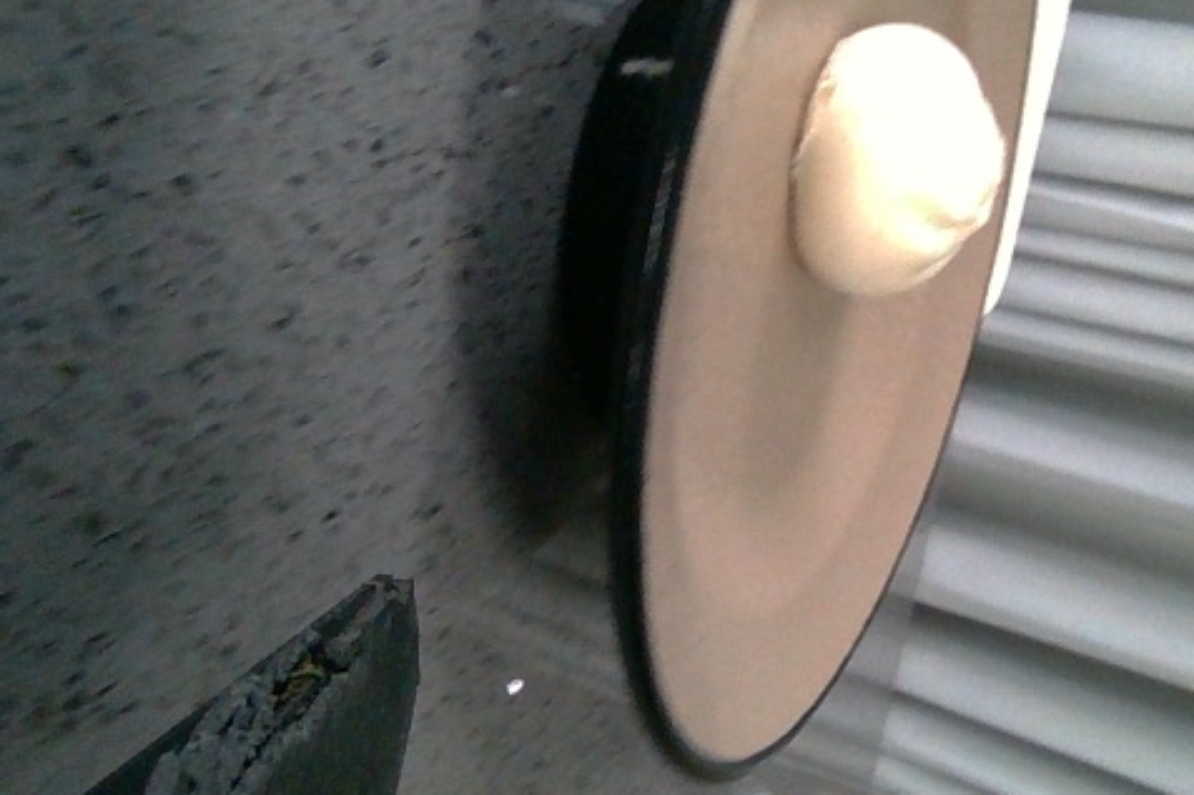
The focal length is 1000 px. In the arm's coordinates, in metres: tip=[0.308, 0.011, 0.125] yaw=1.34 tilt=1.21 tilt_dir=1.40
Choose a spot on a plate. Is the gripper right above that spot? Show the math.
Plate: pixel (761, 500)
Spot straight below the gripper: (229, 464)
Error right in the image: about 0.113 m
Error up in the image: about -0.066 m
Image right, in the arm's axes = (cos(yaw), sin(yaw)) = (cos(1.34), sin(1.34)) = (0.229, 0.973)
Image up, in the arm's axes = (-sin(yaw), cos(yaw)) = (-0.973, 0.229)
Move = error right * image right + error up * image up = 0.113 * (0.229, 0.973) + (-0.066) * (-0.973, 0.229) = (0.090, 0.095) m
Goal = tip + move = (0.308, 0.011) + (0.090, 0.095) = (0.398, 0.106) m
Length of the move = sqrt(0.090^2 + 0.095^2) = 0.131 m
Lined up (within 0.02 m)? 0.131 >= 0.02, so no
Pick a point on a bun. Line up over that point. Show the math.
Bun: pixel (899, 159)
Spot straight below the gripper: (229, 464)
Error right in the image: about 0.117 m
Error up in the image: about 0.017 m
Image right, in the arm's axes = (cos(yaw), sin(yaw)) = (cos(1.34), sin(1.34)) = (0.229, 0.973)
Image up, in the arm's axes = (-sin(yaw), cos(yaw)) = (-0.973, 0.229)
Move = error right * image right + error up * image up = 0.117 * (0.229, 0.973) + 0.017 * (-0.973, 0.229) = (0.010, 0.118) m
Goal = tip + move = (0.308, 0.011) + (0.010, 0.118) = (0.318, 0.129) m
Length of the move = sqrt(0.010^2 + 0.118^2) = 0.118 m
Lined up already (within 0.02 m)? 0.118 >= 0.02, so no
